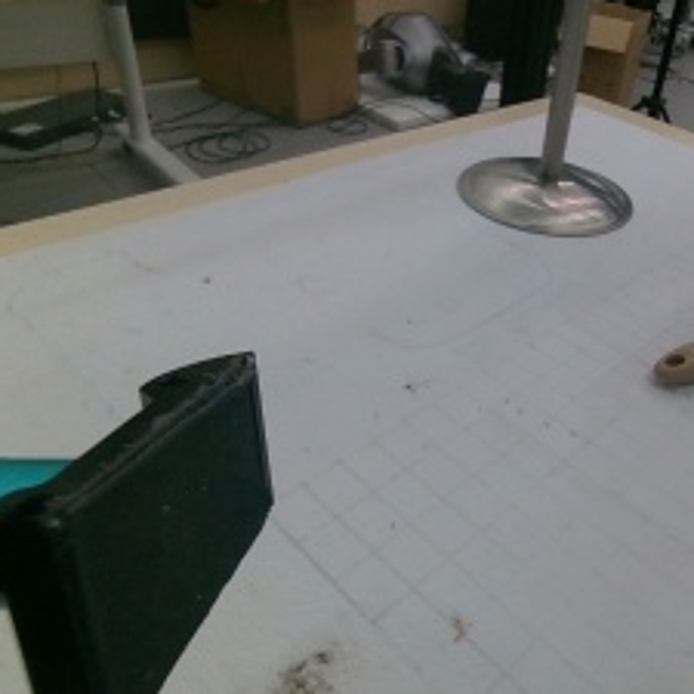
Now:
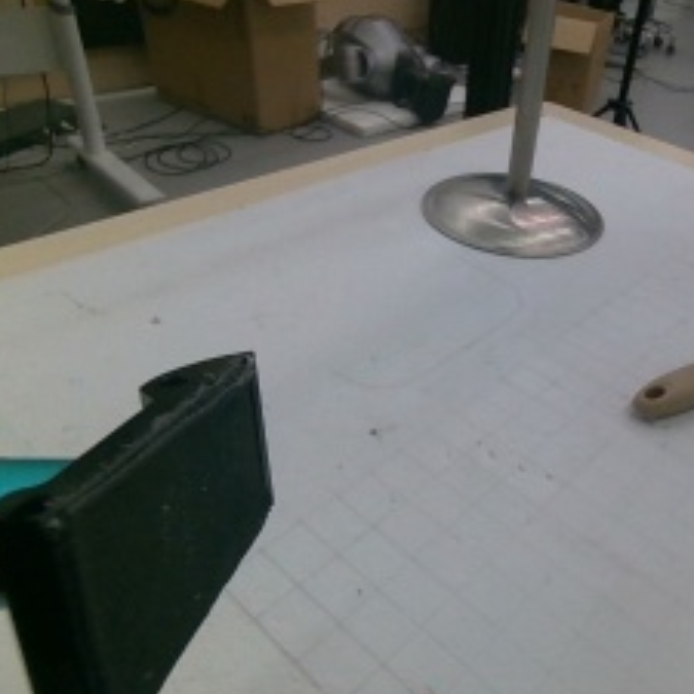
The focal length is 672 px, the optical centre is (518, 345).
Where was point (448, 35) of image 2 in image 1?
[485, 32]
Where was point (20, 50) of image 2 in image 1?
[73, 40]
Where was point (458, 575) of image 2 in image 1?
[484, 515]
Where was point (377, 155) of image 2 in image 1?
[414, 139]
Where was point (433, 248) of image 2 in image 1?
[467, 224]
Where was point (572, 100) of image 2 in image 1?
[605, 95]
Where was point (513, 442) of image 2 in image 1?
[540, 401]
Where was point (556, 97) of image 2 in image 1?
[590, 90]
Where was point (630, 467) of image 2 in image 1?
[651, 429]
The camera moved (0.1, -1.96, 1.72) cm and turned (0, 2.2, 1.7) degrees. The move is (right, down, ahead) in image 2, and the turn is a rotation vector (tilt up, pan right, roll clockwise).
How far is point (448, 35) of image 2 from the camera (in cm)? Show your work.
Match in image 1: (485, 32)
Lens distortion: small
Without the rotation = (485, 32) rotated by (0, -2.2, -1.7) degrees = (450, 33)
Parallax in x = 450 - 448 = 2 px, too small to triangulate
Estimated depth ~ 297.7 cm
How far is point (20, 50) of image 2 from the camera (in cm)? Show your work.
Match in image 1: (73, 40)
Lens distortion: small
Without the rotation = (73, 40) rotated by (0, -2.2, -1.7) degrees = (26, 46)
Parallax in x = 26 - 20 = 6 px, too small to triangulate
Estimated depth ~ 160.4 cm
